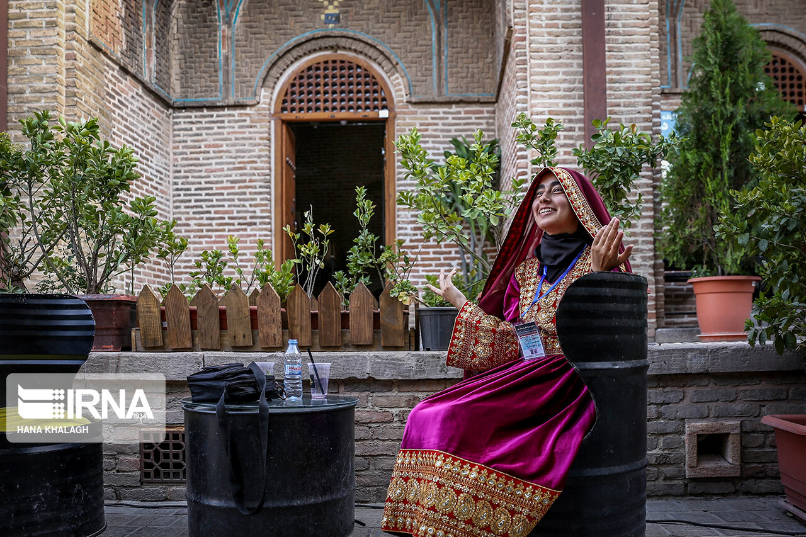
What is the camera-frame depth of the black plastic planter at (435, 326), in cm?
435.2
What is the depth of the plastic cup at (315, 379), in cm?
307.4
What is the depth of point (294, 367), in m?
3.078
